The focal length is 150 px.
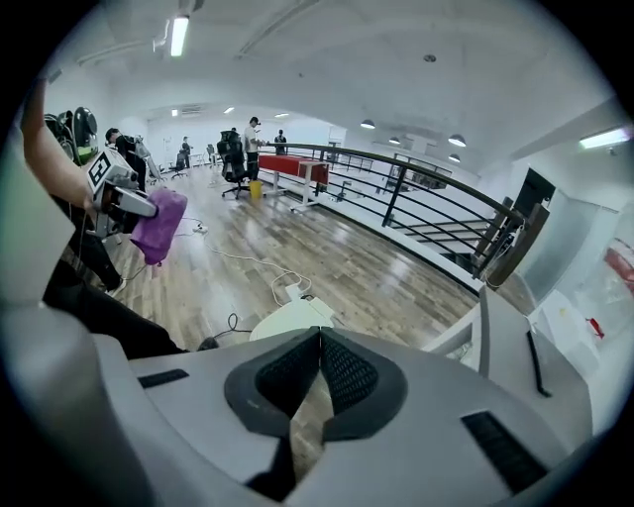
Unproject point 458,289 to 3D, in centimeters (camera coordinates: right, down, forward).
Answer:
(159.7, 39.1, 134.3)

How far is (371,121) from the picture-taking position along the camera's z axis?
3696mm

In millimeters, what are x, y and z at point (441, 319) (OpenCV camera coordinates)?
(1049, 550, 1027)

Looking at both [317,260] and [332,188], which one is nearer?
[317,260]

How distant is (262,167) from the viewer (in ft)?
7.598

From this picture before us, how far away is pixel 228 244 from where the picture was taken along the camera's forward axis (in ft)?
4.744

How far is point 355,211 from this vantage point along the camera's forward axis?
2422mm

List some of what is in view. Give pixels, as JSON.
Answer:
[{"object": "cloth", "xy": [158, 224]}]

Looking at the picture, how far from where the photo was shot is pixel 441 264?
5.157 ft

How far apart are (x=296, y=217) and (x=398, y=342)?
6.274 feet

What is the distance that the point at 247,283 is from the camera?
43.24 inches

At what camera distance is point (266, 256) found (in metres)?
1.379

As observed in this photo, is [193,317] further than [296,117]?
No

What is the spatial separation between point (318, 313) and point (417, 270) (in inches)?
57.75

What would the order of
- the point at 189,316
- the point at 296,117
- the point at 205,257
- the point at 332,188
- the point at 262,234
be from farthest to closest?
the point at 296,117 → the point at 332,188 → the point at 262,234 → the point at 205,257 → the point at 189,316

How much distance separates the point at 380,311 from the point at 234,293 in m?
1.110

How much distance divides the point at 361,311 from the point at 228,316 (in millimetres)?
924

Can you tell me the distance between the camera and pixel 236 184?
285.4cm
